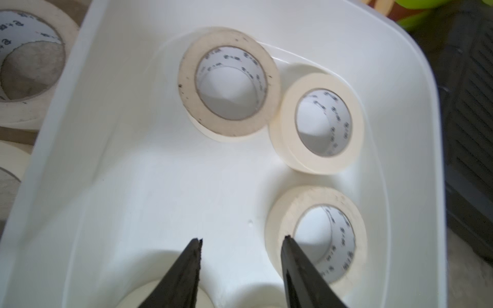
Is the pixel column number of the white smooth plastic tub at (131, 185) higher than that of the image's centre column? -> No
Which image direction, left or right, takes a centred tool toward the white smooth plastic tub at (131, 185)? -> Left
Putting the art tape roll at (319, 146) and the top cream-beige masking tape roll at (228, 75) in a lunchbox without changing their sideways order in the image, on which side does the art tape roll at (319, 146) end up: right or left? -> Right
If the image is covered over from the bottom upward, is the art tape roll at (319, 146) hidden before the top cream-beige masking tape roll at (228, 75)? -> Yes
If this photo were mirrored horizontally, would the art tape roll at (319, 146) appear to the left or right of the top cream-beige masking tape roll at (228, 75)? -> Left
